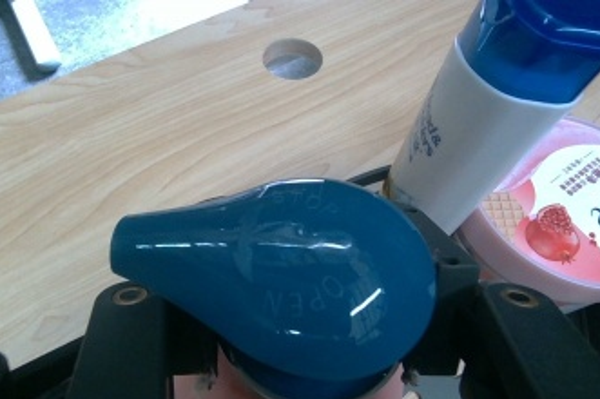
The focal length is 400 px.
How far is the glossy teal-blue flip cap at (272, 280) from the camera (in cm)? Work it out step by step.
Physical span ≈ 5.7 cm
Edge pixels: (131, 280), (434, 280)
Span in the image = 434 − 131 = 303 px
Distance = focal length × physical span ÷ span in the image = 400 × 5.7 ÷ 303 = 7.5 cm
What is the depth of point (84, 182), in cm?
27.0
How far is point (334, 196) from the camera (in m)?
0.076
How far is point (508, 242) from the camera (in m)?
0.170
